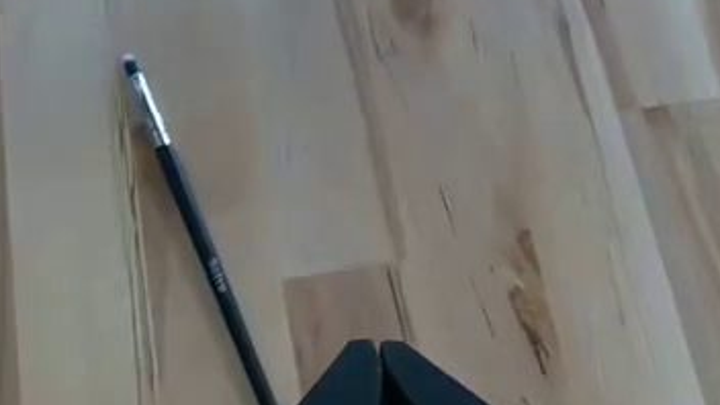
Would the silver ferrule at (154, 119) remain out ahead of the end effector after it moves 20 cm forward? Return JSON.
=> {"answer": false}
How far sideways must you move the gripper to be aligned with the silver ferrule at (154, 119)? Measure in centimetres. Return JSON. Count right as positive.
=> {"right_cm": -7.0}
